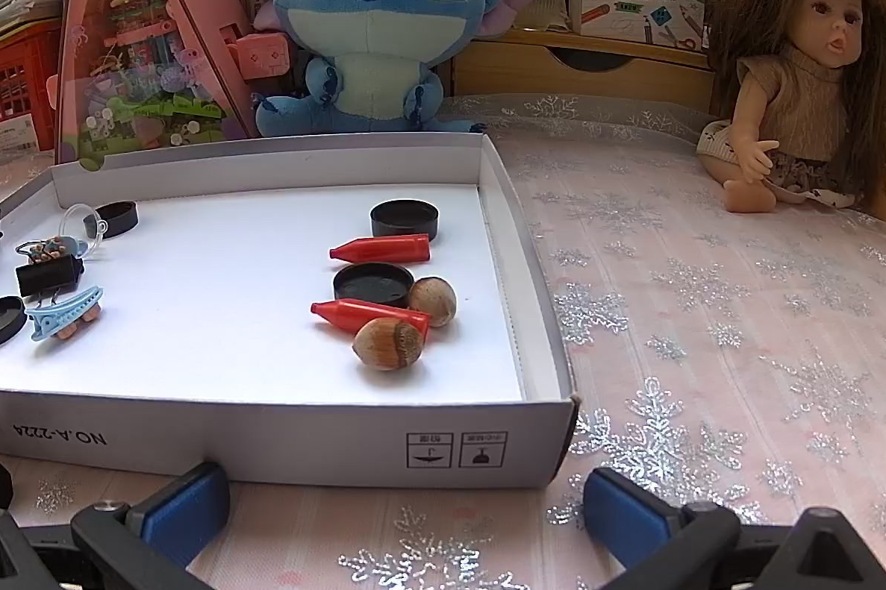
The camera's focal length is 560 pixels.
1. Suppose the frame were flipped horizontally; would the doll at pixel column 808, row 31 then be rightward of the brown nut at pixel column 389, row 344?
No
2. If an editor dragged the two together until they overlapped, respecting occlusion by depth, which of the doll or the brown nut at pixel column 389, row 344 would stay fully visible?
The brown nut
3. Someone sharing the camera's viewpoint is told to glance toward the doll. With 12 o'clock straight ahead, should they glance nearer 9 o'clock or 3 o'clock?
3 o'clock
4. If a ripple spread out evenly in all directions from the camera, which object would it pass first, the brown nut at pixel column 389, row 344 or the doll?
The brown nut
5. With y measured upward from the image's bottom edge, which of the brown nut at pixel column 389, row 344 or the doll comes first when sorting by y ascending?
The brown nut
